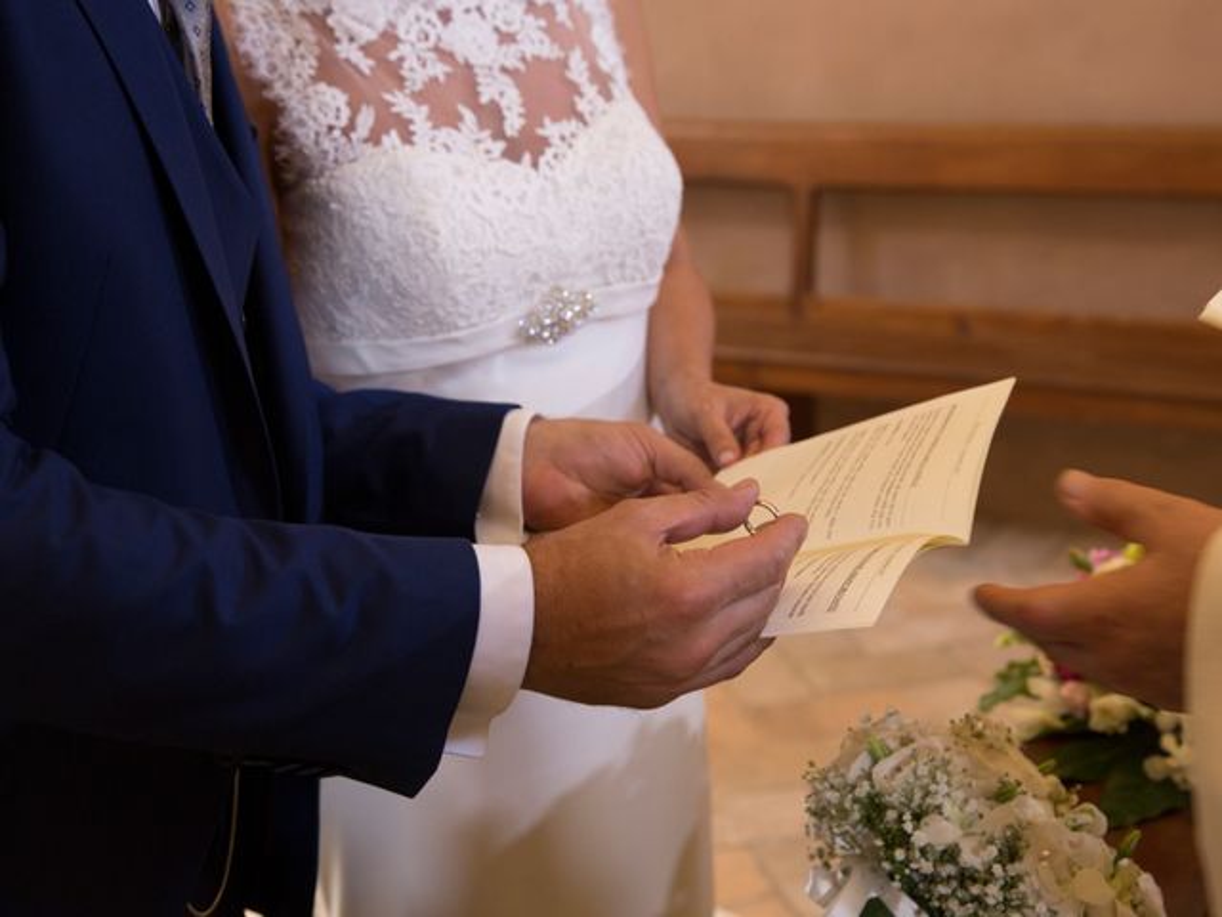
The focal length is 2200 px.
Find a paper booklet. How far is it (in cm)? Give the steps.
Pixel: (871, 501)
Edges: (764, 631), (1012, 379)
Span in pixels = √((1012 - 764)² + (631 - 379)²) = 354 px
Actual span ≈ 15.1 cm
Distance from the camera = focal length · actual span / span in pixels = 2200 · 15.1 / 354 = 93.8 cm
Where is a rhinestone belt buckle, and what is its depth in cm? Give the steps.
Pixel: (556, 316)
Edges: (522, 335), (592, 295)
Span in pixels = √((592 - 522)² + (335 - 295)²) = 81 px
Actual span ≈ 4.6 cm
Distance from the camera = focal length · actual span / span in pixels = 2200 · 4.6 / 81 = 124.9 cm
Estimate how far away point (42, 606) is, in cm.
80.7
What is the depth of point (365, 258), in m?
1.176
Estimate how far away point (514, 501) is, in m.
1.070
